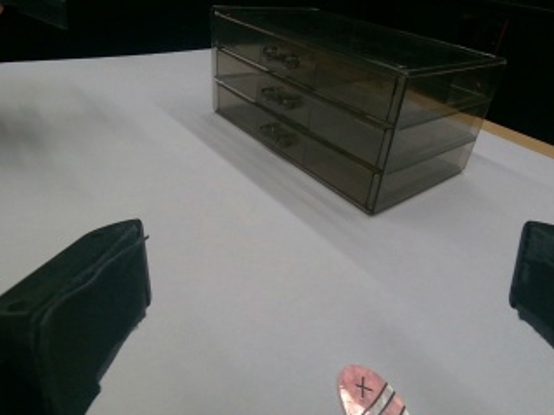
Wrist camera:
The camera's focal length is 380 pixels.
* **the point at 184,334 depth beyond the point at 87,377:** 12.0 centimetres
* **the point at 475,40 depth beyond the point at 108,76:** 111.4 centimetres
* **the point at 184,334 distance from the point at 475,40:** 187.9 centimetres
